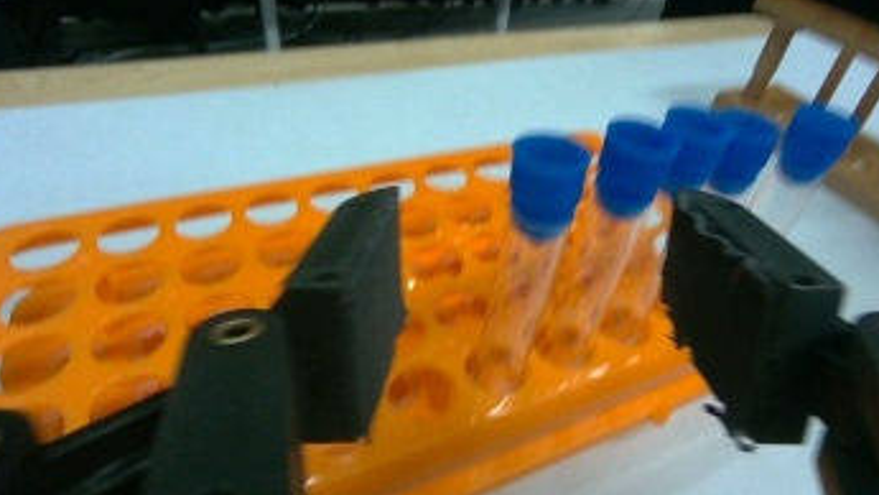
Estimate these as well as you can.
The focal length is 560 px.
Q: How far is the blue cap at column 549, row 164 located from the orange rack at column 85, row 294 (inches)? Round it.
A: Around 6 inches, point to point.
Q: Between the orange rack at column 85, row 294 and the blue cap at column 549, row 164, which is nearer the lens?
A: I'd say the blue cap.
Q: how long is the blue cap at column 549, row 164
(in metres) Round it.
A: Around 0.02 metres long.
